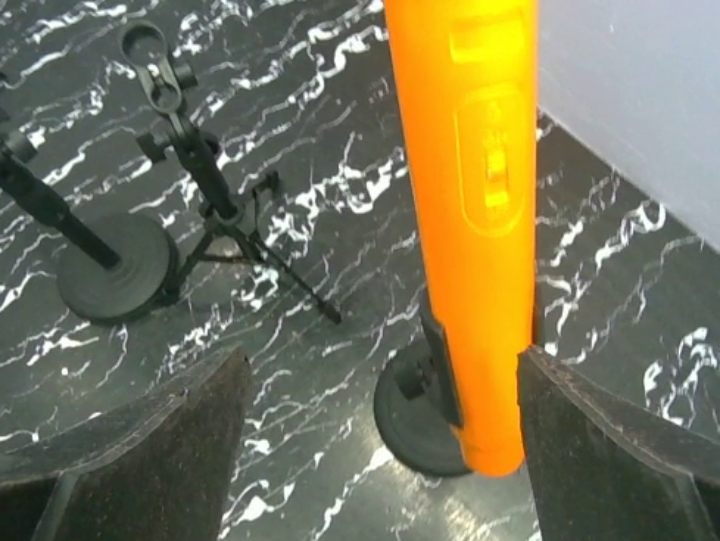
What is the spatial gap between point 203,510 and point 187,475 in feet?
0.048

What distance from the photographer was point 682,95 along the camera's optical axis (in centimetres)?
44.5

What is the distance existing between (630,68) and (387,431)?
0.359m

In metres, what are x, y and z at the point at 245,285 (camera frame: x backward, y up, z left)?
(-0.534, -0.014, 0.105)

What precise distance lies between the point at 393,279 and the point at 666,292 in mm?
243

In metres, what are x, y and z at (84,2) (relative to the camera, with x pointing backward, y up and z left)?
(-0.694, 0.315, 0.323)

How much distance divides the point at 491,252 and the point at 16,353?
0.513 metres

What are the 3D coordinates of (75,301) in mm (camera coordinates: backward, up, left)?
(-531, -28, 257)

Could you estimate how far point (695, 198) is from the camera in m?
0.497

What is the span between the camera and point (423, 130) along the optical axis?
0.452 ft

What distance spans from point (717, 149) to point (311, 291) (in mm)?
352

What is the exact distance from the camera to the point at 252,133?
1.970 feet

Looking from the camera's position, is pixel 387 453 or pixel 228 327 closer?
pixel 387 453

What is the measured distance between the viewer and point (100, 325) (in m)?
0.530

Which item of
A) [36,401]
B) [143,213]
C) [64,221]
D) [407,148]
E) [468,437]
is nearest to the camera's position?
[407,148]

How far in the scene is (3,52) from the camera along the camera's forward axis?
2.205 feet

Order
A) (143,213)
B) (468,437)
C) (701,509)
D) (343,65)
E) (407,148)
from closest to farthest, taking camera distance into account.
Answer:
(701,509) < (407,148) < (468,437) < (143,213) < (343,65)

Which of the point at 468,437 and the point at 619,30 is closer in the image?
the point at 468,437

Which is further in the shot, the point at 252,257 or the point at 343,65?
the point at 343,65

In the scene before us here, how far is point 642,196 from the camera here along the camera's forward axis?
537 millimetres

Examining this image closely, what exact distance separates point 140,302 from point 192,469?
44.7 cm

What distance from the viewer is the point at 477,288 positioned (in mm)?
161

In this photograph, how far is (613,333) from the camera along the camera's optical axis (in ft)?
1.601
